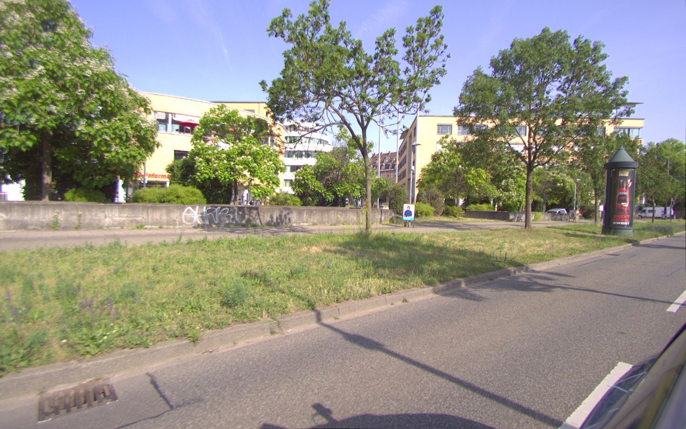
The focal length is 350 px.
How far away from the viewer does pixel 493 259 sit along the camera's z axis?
30.3ft

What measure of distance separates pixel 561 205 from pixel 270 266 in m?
57.0

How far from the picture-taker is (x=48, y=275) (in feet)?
18.5

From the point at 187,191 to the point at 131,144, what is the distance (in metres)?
4.54

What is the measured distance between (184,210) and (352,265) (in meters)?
8.98

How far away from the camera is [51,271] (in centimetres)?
592

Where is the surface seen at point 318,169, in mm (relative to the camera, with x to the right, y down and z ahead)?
(-1410, -2773, 24884)

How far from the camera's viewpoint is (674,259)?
38.7 ft

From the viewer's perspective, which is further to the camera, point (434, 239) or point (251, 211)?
point (251, 211)

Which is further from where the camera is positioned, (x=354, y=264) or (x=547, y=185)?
(x=547, y=185)

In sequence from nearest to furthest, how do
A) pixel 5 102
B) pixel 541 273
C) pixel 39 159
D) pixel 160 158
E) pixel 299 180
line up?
pixel 541 273 → pixel 5 102 → pixel 39 159 → pixel 299 180 → pixel 160 158

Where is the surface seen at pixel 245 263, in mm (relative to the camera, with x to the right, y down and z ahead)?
(-1969, 1084, 7541)

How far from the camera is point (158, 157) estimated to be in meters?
41.9

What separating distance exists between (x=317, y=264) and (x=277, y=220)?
368 inches

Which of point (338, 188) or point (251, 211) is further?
point (338, 188)

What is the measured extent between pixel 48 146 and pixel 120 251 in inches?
615

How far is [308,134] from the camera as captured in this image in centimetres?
1106

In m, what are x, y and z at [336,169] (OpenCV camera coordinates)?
(-0.16, -2.98, 27.16)

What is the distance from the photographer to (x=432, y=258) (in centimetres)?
919

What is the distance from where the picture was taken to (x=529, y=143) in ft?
64.3

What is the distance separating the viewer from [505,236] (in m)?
16.0

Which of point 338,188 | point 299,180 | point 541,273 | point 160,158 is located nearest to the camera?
point 541,273

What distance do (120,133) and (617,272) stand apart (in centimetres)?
1657
